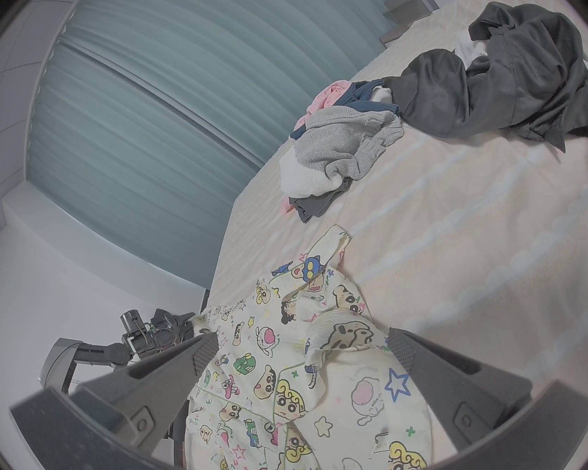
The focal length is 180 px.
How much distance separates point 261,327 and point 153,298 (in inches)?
76.28

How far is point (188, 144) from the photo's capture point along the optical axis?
1.179m

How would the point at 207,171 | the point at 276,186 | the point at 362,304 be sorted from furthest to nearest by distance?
the point at 207,171, the point at 276,186, the point at 362,304

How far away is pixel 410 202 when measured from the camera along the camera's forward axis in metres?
0.207

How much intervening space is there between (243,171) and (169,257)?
1269mm

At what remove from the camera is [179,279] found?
1902mm

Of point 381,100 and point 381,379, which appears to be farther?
point 381,100

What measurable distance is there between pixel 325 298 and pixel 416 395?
0.139 metres

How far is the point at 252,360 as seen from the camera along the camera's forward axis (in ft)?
0.886

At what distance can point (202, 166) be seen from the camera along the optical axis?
130.2 centimetres

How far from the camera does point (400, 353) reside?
0.241ft

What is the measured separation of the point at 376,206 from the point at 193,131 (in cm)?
140.9

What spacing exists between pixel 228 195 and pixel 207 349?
1558mm

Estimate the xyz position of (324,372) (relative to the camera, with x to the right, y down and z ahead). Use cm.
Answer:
(3.4, 15.5, 17.3)

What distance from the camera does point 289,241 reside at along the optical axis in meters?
0.385

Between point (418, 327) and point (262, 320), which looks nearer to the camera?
point (418, 327)

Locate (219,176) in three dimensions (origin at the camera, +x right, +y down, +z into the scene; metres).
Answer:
(-0.598, -0.471, 1.380)

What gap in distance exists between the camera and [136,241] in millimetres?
1565

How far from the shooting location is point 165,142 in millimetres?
1128

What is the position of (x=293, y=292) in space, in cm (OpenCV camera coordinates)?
(0.0, 8.5, 26.2)

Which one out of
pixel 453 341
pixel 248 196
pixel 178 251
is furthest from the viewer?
pixel 178 251

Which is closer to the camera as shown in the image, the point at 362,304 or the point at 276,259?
the point at 362,304

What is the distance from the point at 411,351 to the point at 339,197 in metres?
0.294
